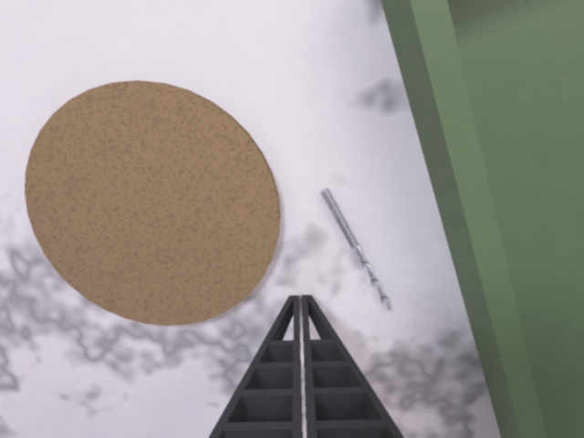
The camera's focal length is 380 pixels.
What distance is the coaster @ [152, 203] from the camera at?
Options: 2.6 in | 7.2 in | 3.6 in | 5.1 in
5.1 in
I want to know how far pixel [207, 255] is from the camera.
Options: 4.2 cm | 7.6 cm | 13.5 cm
13.5 cm
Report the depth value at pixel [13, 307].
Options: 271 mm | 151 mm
151 mm
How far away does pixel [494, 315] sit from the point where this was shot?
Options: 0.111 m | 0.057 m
0.111 m
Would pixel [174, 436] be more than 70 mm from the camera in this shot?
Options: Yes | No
Yes
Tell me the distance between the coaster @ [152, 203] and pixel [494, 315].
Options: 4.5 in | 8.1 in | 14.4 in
4.5 in
